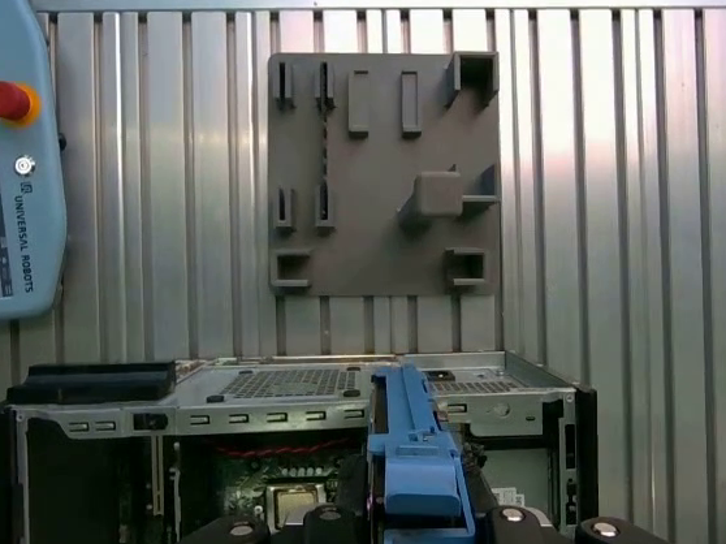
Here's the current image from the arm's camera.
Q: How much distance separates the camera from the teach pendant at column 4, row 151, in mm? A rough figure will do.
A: Its depth is about 428 mm.
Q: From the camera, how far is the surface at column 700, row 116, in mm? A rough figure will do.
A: It's about 468 mm away.
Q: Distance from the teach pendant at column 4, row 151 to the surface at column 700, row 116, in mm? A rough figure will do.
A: About 614 mm apart.
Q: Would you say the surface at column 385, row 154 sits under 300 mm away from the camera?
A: no
